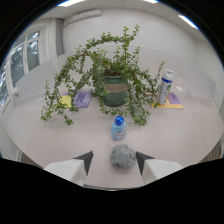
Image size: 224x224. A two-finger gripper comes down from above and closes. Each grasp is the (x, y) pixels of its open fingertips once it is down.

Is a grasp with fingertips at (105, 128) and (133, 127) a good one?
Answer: No

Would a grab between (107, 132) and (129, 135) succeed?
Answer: No

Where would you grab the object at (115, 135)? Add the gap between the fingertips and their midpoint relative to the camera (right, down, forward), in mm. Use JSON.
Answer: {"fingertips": [[108, 124], [129, 125]], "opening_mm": 66, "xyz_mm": [21, 39, 269]}

